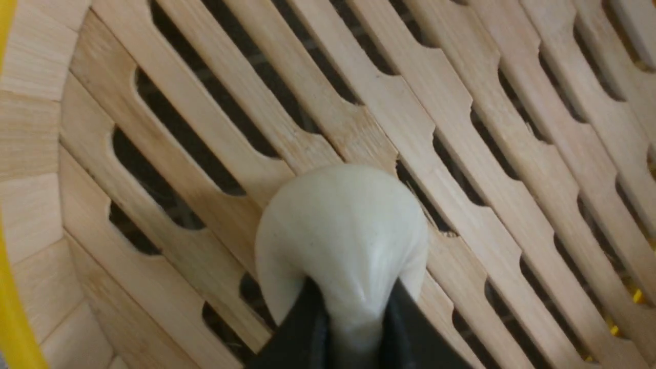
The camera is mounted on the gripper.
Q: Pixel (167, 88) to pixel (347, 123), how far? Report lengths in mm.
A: 51 millimetres
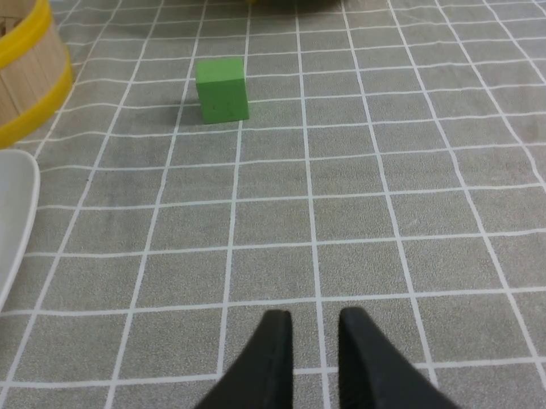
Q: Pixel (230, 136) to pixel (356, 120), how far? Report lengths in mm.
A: 92 millimetres
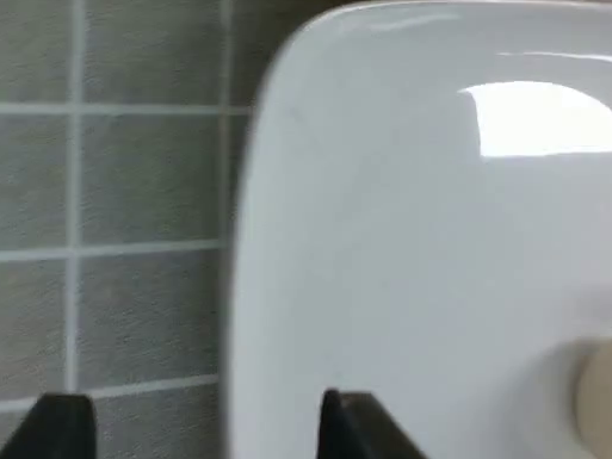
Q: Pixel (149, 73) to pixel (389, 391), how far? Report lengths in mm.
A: 126 millimetres
